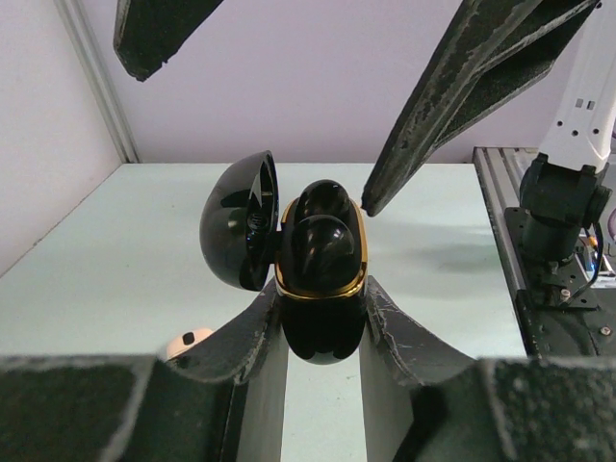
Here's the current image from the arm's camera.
Input: Tell me if the lid located at <240, 214> is further right than the fingers. (yes/no)
Output: No
